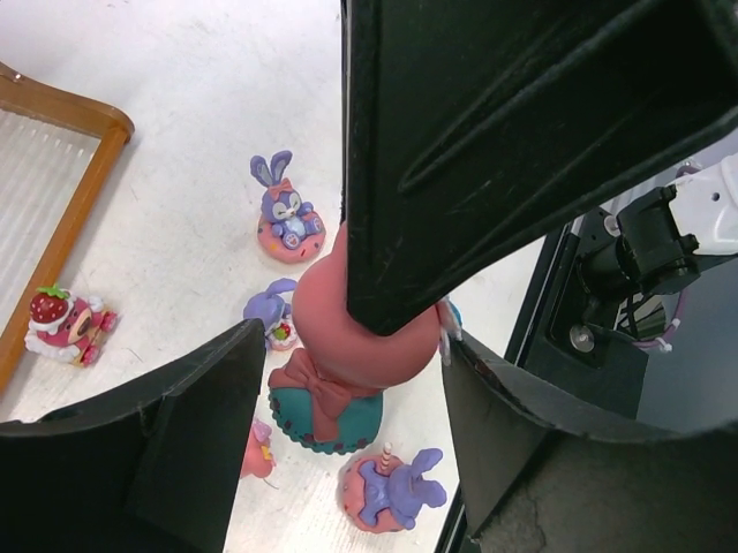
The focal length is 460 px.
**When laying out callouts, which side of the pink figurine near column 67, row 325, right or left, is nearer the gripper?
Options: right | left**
right

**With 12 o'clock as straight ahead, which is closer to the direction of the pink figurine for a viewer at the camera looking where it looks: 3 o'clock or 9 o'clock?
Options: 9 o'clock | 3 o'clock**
9 o'clock

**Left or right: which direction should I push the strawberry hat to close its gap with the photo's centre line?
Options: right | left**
right

